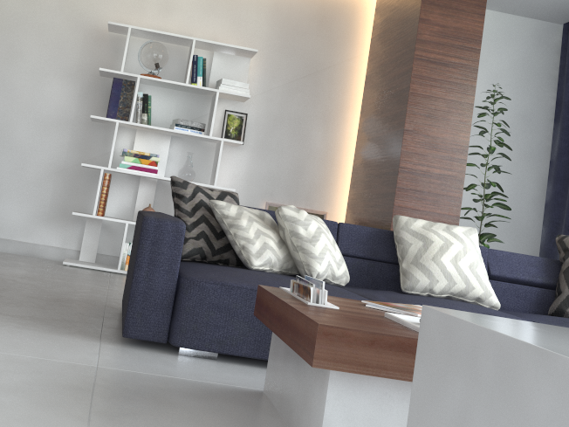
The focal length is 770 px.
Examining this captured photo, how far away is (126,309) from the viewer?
3.04 meters

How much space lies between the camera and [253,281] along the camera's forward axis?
310 centimetres

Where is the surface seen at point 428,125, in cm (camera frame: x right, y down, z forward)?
(95, -58, 515)

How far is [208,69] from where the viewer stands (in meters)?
6.01

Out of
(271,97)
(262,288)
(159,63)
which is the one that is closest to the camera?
(262,288)

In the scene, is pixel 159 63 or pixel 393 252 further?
pixel 159 63

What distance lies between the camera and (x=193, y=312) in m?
2.97

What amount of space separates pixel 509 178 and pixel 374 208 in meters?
1.53

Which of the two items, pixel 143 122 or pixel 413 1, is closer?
pixel 413 1

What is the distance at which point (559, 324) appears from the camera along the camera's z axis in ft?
12.4

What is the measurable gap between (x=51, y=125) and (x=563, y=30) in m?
4.26

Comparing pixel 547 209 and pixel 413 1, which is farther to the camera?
pixel 547 209

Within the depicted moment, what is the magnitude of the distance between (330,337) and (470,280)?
85.3 inches

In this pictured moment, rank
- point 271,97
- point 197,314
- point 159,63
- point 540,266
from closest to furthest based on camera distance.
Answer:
1. point 197,314
2. point 540,266
3. point 159,63
4. point 271,97

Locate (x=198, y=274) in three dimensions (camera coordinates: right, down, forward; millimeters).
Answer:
(-338, 238, 3060)

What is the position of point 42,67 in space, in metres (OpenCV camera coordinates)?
(-1.86, -1.11, 5.74)

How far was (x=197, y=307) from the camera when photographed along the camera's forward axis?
2.97 meters

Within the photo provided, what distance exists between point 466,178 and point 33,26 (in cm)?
363

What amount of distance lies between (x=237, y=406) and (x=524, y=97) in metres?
4.81

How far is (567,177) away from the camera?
6252 millimetres

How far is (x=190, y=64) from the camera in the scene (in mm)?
5662

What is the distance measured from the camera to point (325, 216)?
20.4ft

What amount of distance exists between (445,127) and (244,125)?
1632 millimetres
